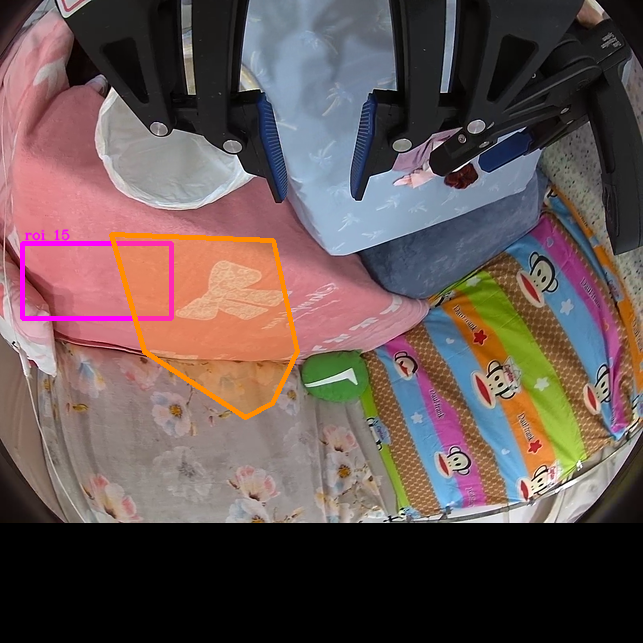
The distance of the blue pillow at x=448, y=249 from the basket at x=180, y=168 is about 0.806 m.
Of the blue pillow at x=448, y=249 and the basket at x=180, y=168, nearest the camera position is the basket.
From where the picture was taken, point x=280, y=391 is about 1.039 m away.
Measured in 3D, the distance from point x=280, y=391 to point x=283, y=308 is 0.640 m.
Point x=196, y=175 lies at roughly 0.380 m from the camera.
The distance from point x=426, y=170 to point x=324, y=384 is 1.153 m.
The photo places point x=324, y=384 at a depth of 1.176 m.
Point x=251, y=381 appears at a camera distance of 0.996 m.
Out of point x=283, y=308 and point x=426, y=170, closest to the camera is point x=426, y=170.
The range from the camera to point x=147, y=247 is 0.360 m.
